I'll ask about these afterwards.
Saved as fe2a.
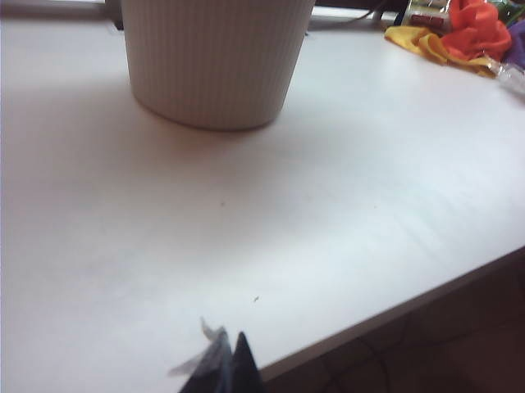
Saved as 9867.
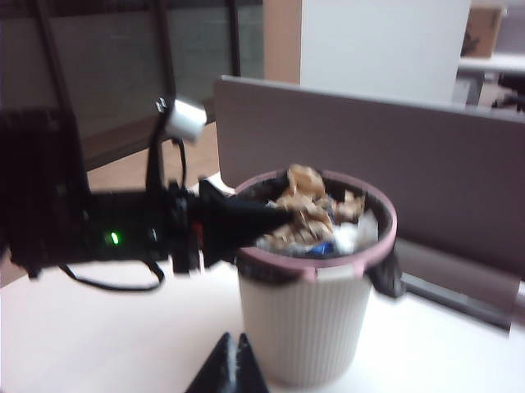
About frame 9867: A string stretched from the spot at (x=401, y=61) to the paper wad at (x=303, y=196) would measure 66.3 inches.
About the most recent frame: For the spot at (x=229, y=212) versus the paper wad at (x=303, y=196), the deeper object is the paper wad at (x=303, y=196).
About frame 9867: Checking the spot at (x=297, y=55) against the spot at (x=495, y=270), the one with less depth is the spot at (x=495, y=270).
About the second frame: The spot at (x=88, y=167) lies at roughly 129.7 inches from the camera.
